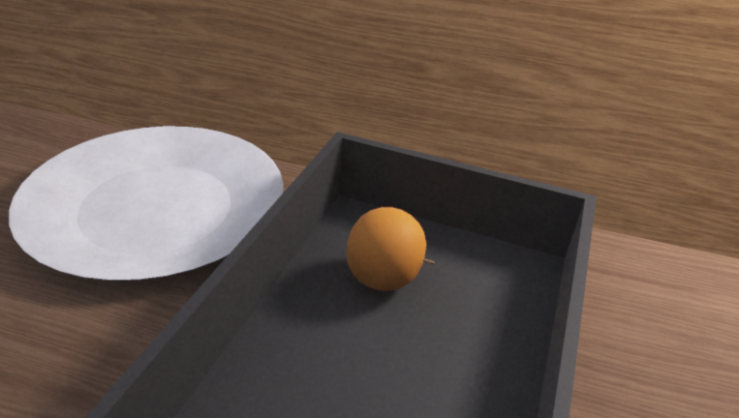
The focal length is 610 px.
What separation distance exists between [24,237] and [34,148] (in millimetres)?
199

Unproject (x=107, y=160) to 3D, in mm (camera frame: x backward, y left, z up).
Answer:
(-666, 290, 54)

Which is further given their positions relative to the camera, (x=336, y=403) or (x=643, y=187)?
(x=643, y=187)

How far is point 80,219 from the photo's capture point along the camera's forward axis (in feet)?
1.950

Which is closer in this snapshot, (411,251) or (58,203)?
(411,251)

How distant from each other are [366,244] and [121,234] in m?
0.248

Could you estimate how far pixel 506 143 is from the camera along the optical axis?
1.000 m

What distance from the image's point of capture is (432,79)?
971 millimetres

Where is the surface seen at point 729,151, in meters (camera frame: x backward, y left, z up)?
(-0.908, -0.537, 0.086)

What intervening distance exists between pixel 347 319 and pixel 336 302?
0.022 meters

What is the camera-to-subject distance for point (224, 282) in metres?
0.447

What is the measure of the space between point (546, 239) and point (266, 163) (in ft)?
1.002

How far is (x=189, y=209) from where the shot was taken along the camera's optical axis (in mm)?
618

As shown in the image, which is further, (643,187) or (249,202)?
(643,187)

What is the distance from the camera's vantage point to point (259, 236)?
485 millimetres

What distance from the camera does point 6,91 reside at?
4.070ft

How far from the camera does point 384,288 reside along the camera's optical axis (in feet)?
1.707

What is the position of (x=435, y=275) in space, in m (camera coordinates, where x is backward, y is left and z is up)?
(-0.566, -0.061, -0.062)

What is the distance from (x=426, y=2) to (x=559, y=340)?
2.011 feet

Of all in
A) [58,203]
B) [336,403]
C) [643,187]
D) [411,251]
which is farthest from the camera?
[643,187]

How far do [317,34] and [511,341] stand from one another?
2.128 feet

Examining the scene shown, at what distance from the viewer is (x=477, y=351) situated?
49.6cm

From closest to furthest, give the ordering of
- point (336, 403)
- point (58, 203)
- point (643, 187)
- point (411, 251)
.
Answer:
point (336, 403) < point (411, 251) < point (58, 203) < point (643, 187)
